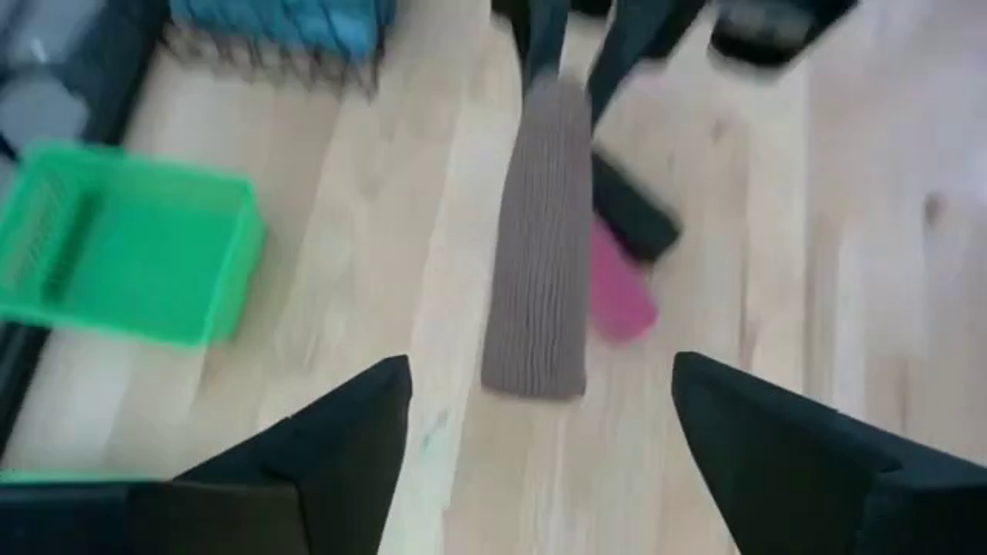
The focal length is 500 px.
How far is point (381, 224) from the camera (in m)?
0.373
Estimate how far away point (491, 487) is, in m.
0.332
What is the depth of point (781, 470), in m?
0.072
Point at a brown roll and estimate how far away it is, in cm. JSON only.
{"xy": [540, 295], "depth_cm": 14.5}
